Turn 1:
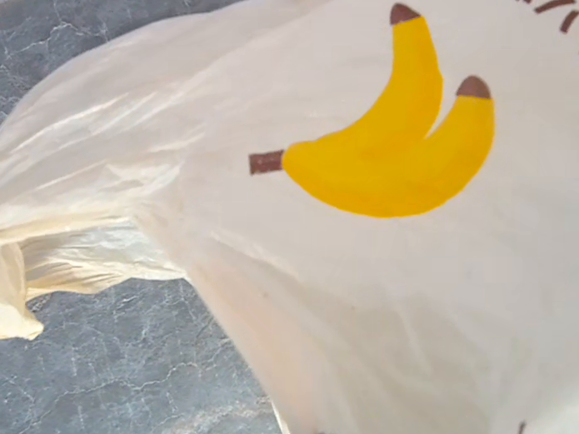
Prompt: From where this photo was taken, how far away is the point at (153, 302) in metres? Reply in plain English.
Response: Estimated at 0.318 m.

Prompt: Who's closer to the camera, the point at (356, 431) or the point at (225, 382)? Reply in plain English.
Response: I'd say the point at (356, 431).

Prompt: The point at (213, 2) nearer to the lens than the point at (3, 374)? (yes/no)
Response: Yes.

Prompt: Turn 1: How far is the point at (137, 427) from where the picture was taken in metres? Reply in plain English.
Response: 0.330 m from the camera.

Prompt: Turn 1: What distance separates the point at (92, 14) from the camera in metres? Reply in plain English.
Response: Somewhere near 0.306 m.

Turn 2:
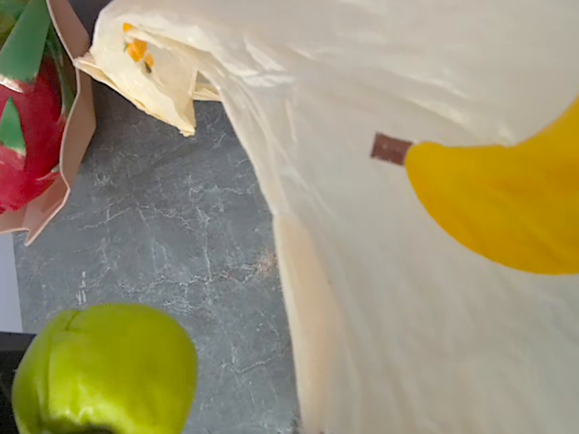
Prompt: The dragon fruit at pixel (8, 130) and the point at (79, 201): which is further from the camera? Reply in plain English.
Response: Probably the point at (79, 201).

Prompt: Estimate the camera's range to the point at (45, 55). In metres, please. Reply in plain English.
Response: 0.442 m, roughly.

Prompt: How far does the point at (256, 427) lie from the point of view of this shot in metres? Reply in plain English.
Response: About 0.411 m from the camera.

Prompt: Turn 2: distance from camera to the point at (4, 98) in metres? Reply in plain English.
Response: 0.429 m or so.

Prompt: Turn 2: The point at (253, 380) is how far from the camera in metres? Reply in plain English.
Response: The camera is 0.404 m from the point at (253, 380).

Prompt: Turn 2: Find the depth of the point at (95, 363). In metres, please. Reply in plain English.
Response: It's roughly 0.200 m from the lens.

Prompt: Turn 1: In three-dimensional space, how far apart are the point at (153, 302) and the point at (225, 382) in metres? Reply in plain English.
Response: Straight line: 0.056 m.

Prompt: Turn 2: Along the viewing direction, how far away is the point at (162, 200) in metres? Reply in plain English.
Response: Roughly 0.443 m from the viewpoint.

